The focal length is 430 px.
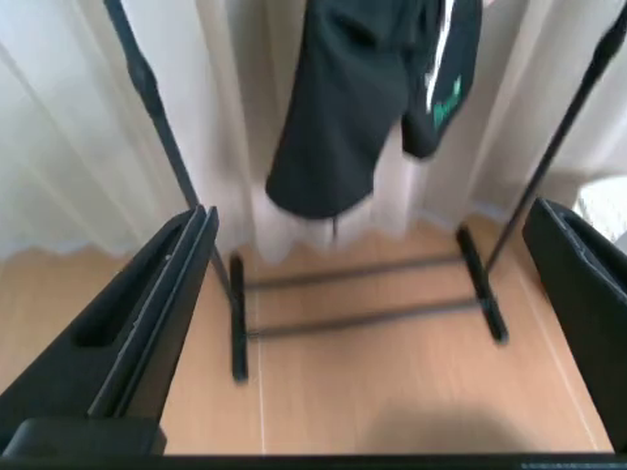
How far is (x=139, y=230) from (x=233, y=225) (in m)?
0.285

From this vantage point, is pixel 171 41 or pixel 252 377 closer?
pixel 171 41

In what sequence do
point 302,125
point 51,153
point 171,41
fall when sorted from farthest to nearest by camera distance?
1. point 51,153
2. point 171,41
3. point 302,125

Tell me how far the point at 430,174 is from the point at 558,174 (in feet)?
1.436

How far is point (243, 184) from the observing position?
47.69 inches

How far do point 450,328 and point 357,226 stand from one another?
0.445 metres

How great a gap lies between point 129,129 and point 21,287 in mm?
737

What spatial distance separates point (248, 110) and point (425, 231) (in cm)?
77.3

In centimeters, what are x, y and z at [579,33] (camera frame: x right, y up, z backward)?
(60.7, 46.1, -93.6)

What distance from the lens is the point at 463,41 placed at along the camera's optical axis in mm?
770

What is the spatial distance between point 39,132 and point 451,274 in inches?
47.15

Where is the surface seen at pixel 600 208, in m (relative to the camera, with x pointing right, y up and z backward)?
(0.844, 0.079, -1.204)

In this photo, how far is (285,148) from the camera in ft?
1.980

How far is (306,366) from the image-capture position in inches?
48.40

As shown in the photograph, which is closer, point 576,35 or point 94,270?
point 576,35

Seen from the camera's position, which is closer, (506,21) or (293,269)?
(506,21)

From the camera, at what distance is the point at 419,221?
1.512m

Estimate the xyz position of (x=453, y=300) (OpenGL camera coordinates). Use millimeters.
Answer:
(443, -207, -1320)

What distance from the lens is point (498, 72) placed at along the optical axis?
0.962 m

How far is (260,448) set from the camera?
110.2 centimetres

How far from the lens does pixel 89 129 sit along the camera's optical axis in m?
1.028

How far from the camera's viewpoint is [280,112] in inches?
41.13

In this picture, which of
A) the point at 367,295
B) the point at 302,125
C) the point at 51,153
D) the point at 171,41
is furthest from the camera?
the point at 367,295
